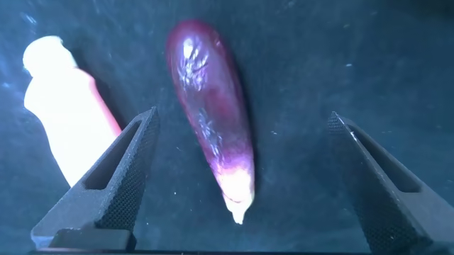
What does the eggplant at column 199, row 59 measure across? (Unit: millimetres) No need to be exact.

Best guess: 38 mm.

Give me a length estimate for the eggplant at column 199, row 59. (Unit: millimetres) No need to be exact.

150 mm, roughly.

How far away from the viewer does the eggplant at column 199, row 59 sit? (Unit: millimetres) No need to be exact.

About 139 mm from the camera.

